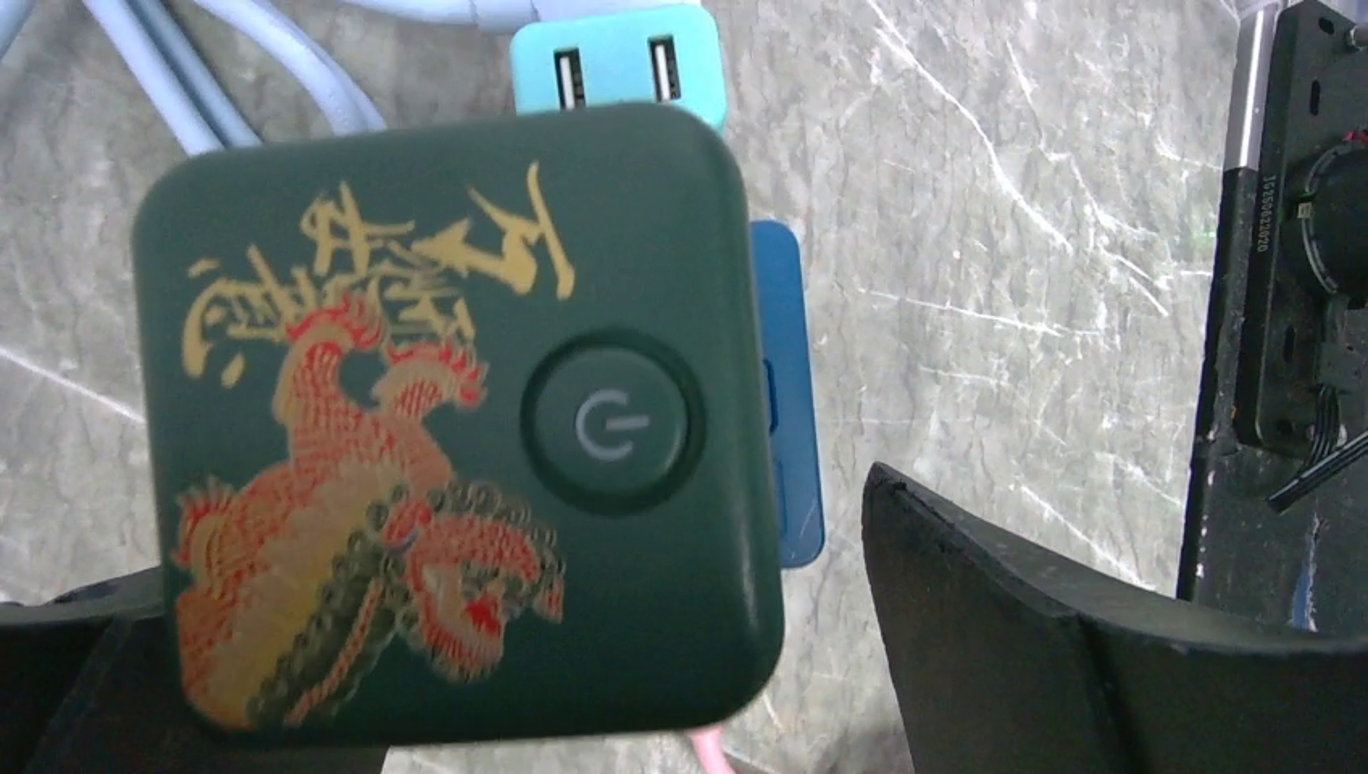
If a banner gradually covered the image from the bottom up, which of the plug or the power button at (610, 410) would be hidden first?
Answer:
the power button
If the power button at (610, 410) were moved to exactly where the plug is, would it look bigger in the photo?
Answer:
no
